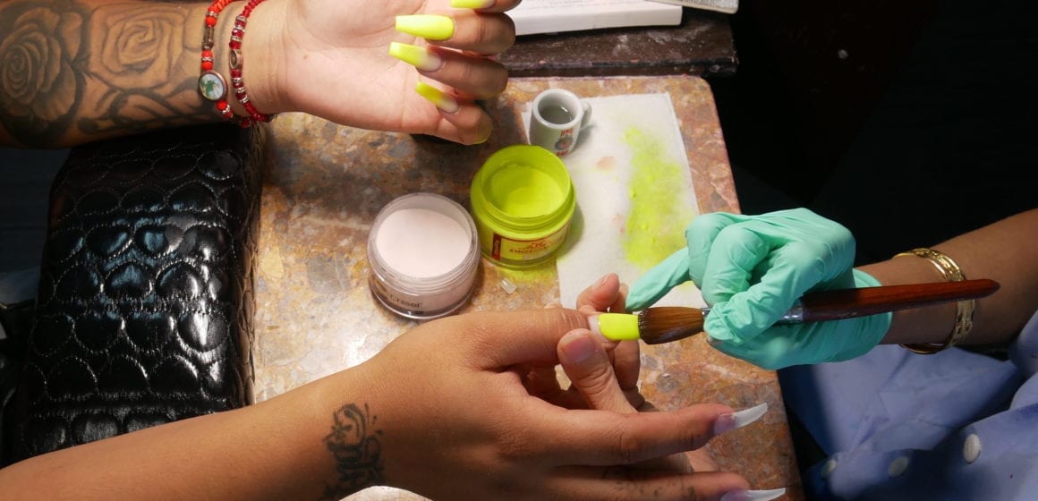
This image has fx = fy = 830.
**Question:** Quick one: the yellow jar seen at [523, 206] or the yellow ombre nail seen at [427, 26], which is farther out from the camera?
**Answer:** the yellow jar

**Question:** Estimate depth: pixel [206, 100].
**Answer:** around 47.4 cm

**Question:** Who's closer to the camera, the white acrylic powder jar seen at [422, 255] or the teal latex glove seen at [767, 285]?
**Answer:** the teal latex glove

